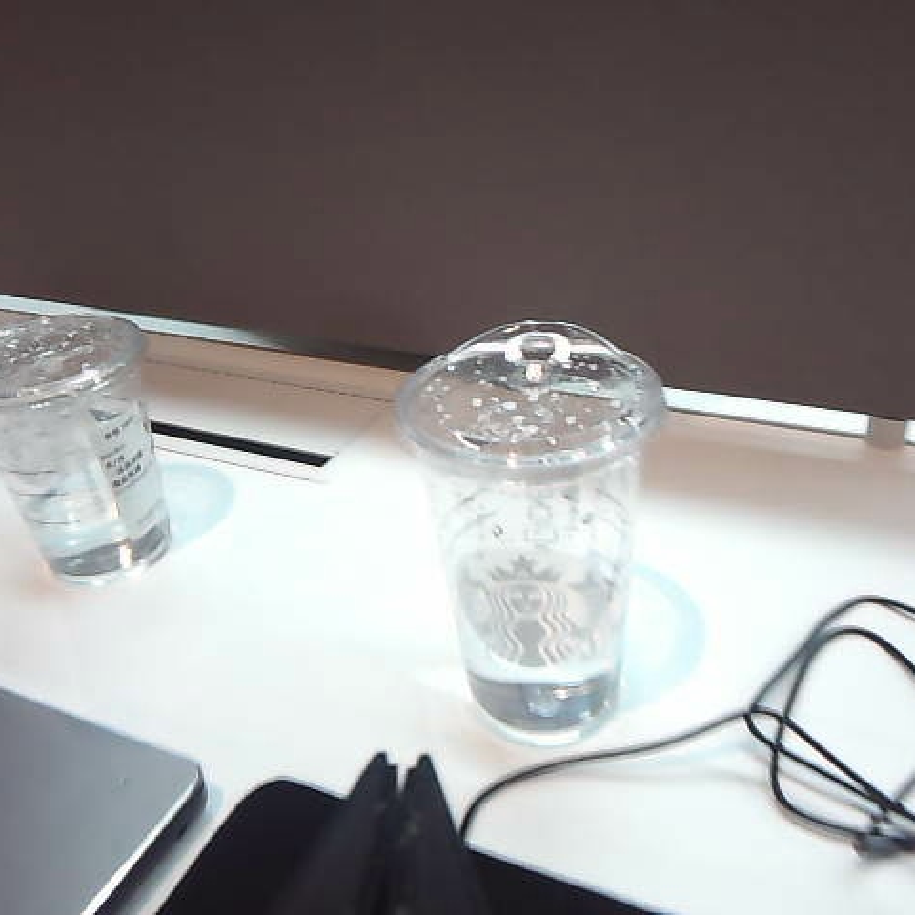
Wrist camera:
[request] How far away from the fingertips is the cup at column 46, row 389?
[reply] 36.5 cm.
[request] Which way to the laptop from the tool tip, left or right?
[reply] Left.
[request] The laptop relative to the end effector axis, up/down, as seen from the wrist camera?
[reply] Down: 19.7 cm.
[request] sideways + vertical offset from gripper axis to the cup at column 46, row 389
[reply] Left: 19.9 cm; down: 10.1 cm.
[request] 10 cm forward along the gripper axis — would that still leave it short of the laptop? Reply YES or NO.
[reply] YES.
